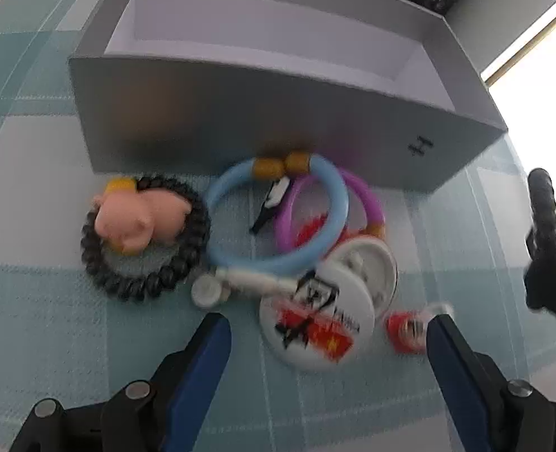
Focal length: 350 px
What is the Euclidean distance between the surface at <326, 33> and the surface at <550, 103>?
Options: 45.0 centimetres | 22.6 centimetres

45.0 centimetres

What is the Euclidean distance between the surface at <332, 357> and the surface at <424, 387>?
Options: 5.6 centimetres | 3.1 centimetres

5.6 centimetres

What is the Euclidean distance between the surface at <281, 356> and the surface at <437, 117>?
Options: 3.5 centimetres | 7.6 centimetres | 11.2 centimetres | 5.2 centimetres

11.2 centimetres

